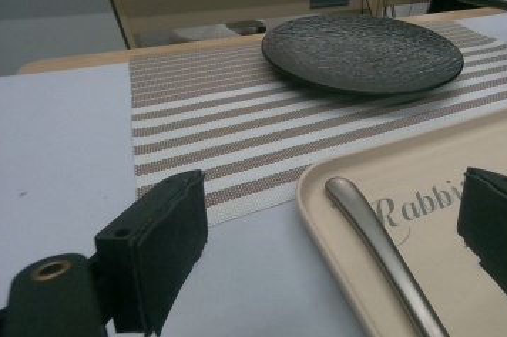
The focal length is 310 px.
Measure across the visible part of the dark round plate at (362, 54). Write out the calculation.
Physical span ~ 19.9 cm
Opposite edges: (262, 42), (461, 67)
Apparent span = sqrt((461 - 262)**2 + (67 - 42)**2) = 201 px
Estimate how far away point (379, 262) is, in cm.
15.6
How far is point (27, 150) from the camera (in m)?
0.221
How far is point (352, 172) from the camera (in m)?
0.208
